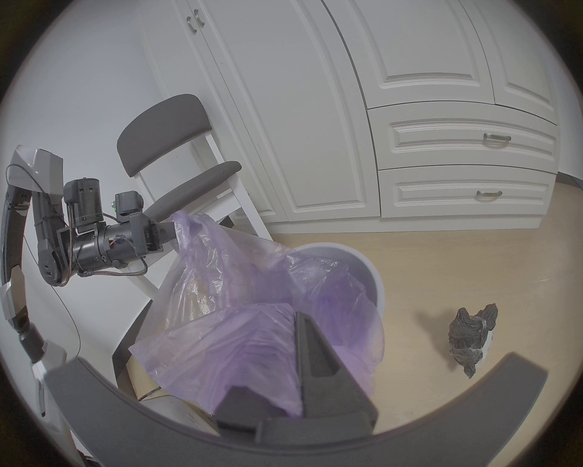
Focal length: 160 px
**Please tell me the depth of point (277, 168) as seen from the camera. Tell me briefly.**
From the lens, point (277, 168) is about 57.4 centimeters away.

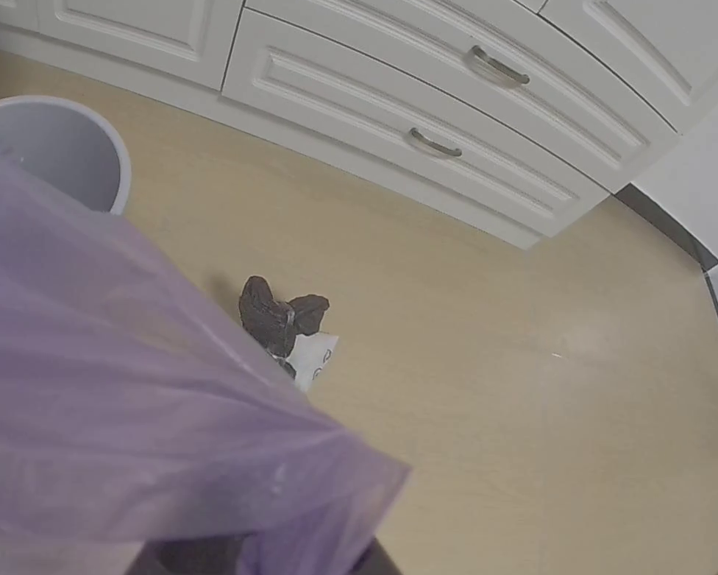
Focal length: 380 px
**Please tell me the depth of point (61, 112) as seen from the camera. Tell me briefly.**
From the lens, point (61, 112) is about 29.0 centimeters away.

